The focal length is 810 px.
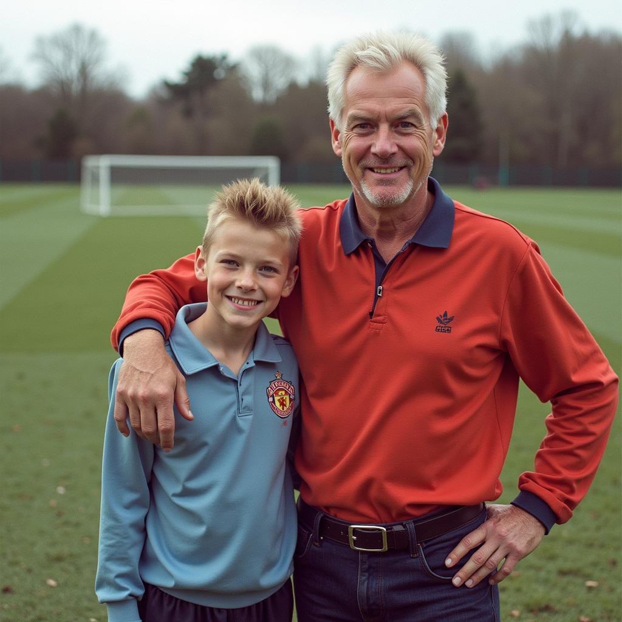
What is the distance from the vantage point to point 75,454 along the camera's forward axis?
587cm

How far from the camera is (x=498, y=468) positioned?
7.84 ft

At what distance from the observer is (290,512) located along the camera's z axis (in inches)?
98.7

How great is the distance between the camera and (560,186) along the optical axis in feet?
214

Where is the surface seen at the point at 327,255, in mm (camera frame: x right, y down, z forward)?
(52, -173, 2529)

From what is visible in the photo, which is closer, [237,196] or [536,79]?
[237,196]

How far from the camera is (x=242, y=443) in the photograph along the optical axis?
2.31m

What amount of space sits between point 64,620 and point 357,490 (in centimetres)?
227

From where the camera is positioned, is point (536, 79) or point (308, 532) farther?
point (536, 79)

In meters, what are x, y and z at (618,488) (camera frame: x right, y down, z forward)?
(2.03, 1.17, 5.36)

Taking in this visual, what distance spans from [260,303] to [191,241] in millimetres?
16395

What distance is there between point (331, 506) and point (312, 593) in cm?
28

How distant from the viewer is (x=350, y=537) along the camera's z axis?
7.73 ft

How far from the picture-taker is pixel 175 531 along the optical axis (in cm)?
234

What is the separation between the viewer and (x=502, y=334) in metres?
2.34

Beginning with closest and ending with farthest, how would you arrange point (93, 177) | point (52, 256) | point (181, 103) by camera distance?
point (52, 256) < point (93, 177) < point (181, 103)

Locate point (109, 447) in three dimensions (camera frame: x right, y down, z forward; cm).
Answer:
(-58, 39, 232)

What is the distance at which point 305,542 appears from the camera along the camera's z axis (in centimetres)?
248

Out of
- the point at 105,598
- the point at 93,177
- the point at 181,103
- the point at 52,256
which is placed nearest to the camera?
the point at 105,598

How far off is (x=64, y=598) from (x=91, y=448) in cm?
198

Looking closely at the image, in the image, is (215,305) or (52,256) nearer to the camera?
(215,305)

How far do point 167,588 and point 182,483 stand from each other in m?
0.31

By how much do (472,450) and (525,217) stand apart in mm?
25508
